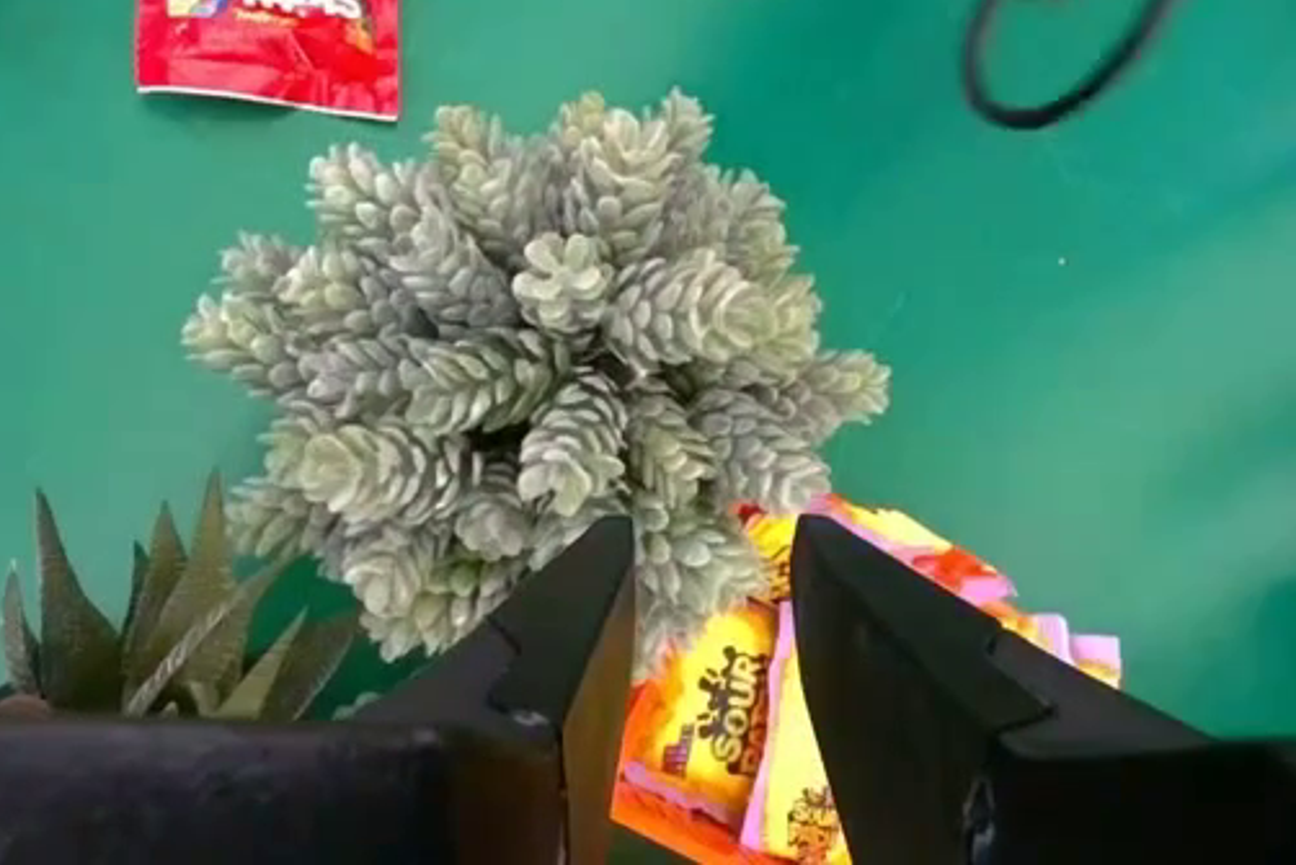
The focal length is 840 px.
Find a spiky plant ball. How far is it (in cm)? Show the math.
Position in the image: (533, 352)
Opposite edges: (327, 156), (714, 612)
Span in the image = sqrt((714 - 327)^2 + (612 - 156)^2) = 598 px
Physical span: about 12.5 cm
Distance from the camera = focal length * physical span / span in the image = 840 * 12.5 / 598 = 17.6 cm
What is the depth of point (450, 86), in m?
0.31
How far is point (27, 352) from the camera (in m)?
0.24
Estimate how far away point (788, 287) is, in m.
0.20
